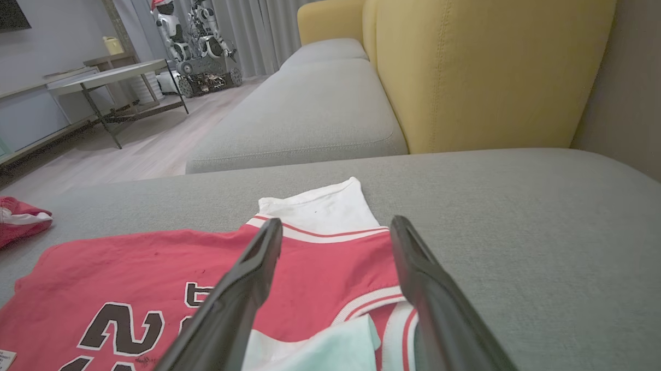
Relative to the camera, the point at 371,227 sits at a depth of 286 millimetres.
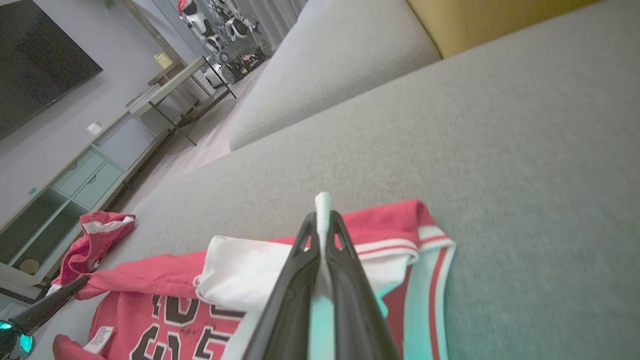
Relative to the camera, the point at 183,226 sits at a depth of 357 millimetres.
